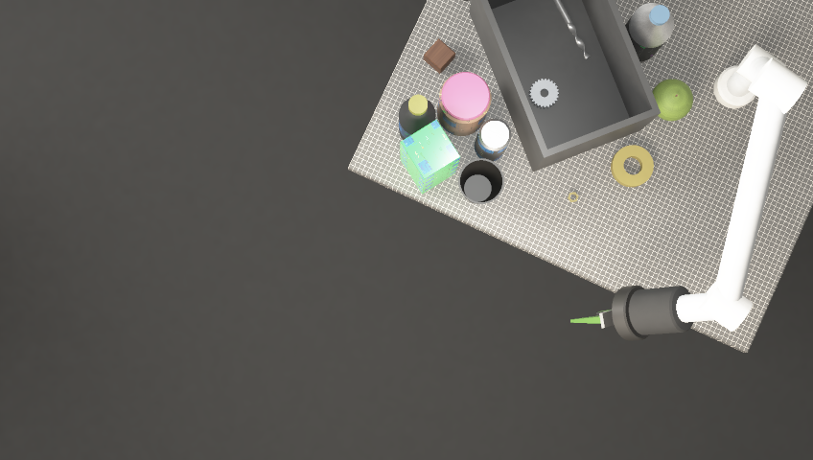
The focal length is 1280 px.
Determine whether pixel 772,117 is located at a distance greater than 10ft from the camera.
a. Yes
b. No
b.
i need the depth for the jar @ 463,103
a. 3.6ft
b. 6.7ft
b.
The can @ 492,139 and pixel 367,27: which one is nearer to the camera?
a. pixel 367,27
b. the can @ 492,139
b.
Do you think pixel 300,37 or the cube @ 439,56 is closer to the camera?
a. pixel 300,37
b. the cube @ 439,56
b.
Estimate the real-world distance between the box @ 429,156 and the cube @ 439,56.
a. 1.7ft
b. 3.4ft
c. 0.4ft
d. 0.8ft
d.
